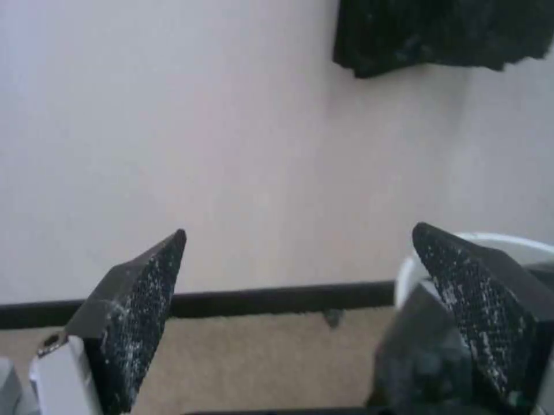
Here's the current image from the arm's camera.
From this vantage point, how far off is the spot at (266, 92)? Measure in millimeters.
roughly 488 mm
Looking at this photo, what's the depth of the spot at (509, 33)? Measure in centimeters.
roughly 42.0 cm
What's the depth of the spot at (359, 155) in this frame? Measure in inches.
roughly 21.2 in
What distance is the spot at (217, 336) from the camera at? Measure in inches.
roughly 23.8 in
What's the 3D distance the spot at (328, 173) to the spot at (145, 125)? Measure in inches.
roughly 13.6 in
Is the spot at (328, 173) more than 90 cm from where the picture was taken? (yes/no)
no
